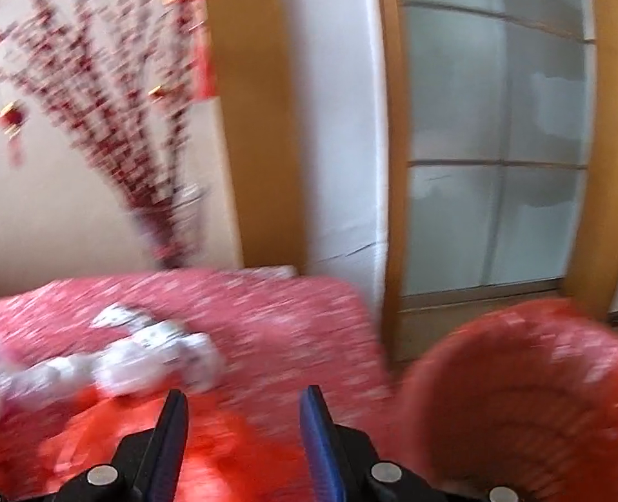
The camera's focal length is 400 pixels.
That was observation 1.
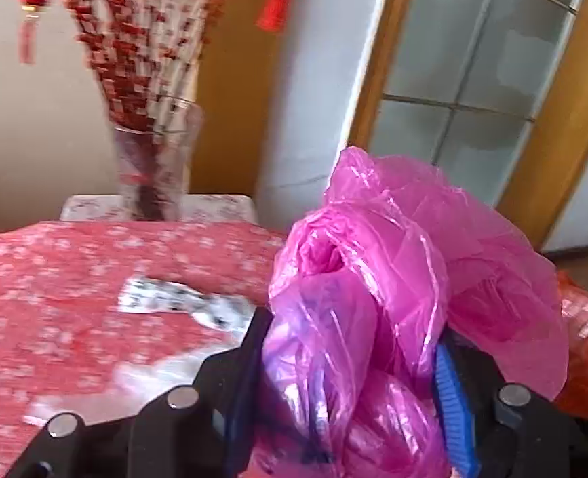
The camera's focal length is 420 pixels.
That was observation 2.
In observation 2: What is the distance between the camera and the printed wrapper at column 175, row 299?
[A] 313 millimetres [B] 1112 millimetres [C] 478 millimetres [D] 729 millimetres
[A]
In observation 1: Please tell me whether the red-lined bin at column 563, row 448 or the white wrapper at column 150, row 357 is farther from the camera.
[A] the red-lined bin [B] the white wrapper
[A]
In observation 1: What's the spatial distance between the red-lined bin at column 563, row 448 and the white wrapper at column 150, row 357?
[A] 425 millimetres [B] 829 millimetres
[A]
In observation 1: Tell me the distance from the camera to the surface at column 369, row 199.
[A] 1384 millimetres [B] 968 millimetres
[B]
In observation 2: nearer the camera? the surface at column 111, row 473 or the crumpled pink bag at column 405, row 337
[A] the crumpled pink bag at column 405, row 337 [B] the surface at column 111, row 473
[B]
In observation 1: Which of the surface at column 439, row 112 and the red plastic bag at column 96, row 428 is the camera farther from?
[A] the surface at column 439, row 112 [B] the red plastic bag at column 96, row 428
[A]
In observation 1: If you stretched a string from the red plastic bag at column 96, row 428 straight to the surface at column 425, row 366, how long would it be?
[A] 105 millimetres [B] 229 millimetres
[B]
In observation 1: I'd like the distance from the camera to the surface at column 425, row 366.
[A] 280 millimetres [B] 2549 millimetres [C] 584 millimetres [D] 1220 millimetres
[A]
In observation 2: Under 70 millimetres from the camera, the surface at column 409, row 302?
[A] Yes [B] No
[B]
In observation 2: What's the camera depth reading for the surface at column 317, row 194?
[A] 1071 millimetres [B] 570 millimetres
[A]
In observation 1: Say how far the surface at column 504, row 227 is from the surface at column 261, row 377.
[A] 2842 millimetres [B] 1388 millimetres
[B]
